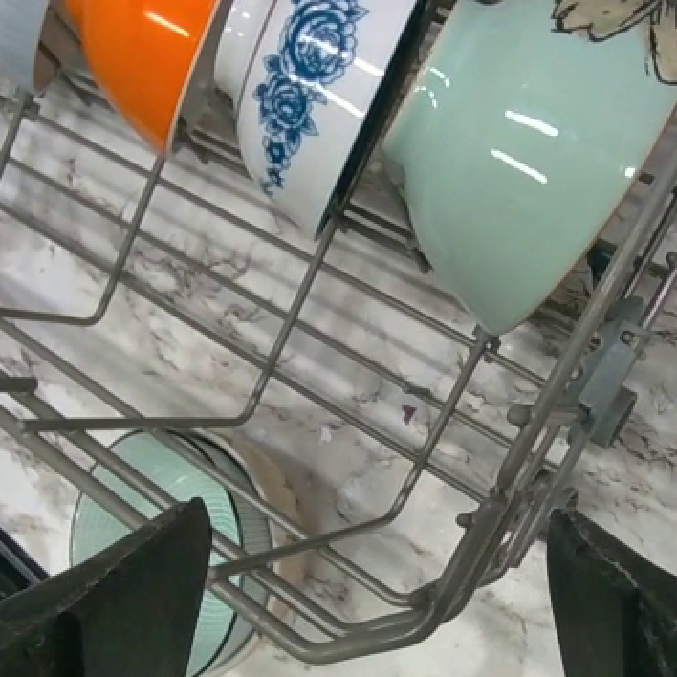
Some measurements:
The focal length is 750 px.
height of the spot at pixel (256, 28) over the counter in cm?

12.9

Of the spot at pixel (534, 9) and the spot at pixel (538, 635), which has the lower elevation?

spot at pixel (538, 635)

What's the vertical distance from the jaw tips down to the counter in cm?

19.7

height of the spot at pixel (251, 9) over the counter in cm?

12.8

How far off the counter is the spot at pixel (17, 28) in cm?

12.0

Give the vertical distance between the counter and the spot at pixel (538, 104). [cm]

13.5

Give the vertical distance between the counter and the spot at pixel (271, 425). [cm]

0.0

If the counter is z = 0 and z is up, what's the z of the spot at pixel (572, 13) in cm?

13.2

